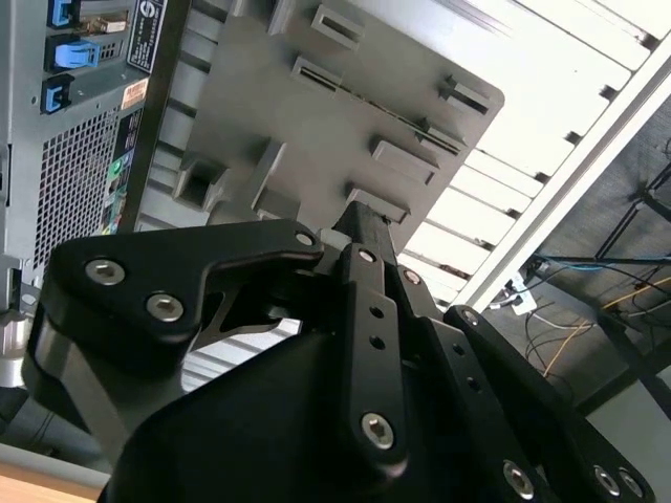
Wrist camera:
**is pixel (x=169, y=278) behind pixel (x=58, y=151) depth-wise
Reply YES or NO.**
NO

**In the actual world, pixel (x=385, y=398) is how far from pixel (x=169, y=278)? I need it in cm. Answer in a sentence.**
Pixel (x=169, y=278) lies at a distance from pixel (x=385, y=398) of about 4.7 centimetres.

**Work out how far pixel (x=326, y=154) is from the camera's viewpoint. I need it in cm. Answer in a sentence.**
The distance from the camera to pixel (x=326, y=154) comes out to 35.2 centimetres.

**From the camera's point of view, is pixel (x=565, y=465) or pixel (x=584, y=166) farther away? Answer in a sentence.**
Between pixel (x=565, y=465) and pixel (x=584, y=166), the one that lies farther from the camera is pixel (x=584, y=166).

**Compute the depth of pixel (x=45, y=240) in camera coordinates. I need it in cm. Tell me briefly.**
The camera sees pixel (x=45, y=240) at a depth of 26.0 centimetres.

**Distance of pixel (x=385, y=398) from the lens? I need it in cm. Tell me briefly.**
The distance between the lens and pixel (x=385, y=398) is 7.3 centimetres.

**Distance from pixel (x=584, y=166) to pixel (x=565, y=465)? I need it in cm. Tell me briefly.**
As the crow flies, pixel (x=565, y=465) to pixel (x=584, y=166) is 34.1 centimetres.

